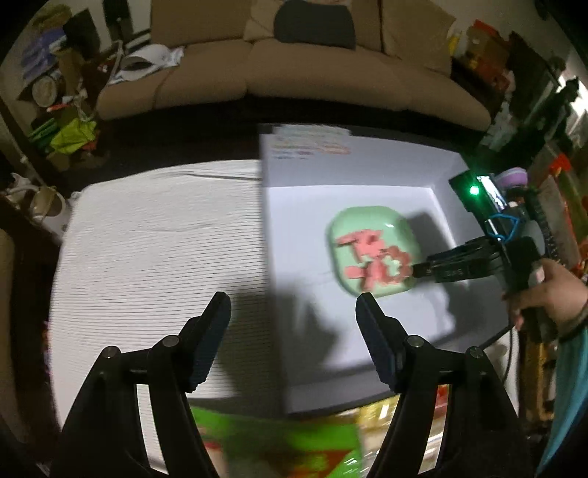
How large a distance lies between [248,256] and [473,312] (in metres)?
0.35

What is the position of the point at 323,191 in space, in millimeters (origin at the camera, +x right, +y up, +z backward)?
(47, 69, -329)

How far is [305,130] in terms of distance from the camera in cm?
24.6

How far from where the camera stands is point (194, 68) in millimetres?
567

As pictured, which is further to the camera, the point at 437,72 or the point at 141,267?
the point at 437,72

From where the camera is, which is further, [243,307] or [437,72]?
[437,72]

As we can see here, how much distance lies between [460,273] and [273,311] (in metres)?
0.20

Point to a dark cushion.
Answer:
(314,24)

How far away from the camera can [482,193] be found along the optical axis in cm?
15.1

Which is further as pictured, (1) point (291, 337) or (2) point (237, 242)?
(2) point (237, 242)

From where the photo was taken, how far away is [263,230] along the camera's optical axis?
29.0 cm

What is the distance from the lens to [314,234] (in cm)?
29.6

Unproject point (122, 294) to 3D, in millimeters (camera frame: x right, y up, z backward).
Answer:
(-221, -73, -229)

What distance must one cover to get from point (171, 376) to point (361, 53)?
122.5cm

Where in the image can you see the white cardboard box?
[352,161]

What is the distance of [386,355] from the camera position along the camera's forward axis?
0.254ft

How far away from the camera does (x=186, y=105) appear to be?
0.62 metres

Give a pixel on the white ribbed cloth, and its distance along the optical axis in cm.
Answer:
(158,250), 26.2 cm

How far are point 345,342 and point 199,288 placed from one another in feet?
0.60

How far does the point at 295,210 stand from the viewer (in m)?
0.31

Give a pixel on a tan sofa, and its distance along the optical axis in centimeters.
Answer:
[294,70], 59.9 centimeters
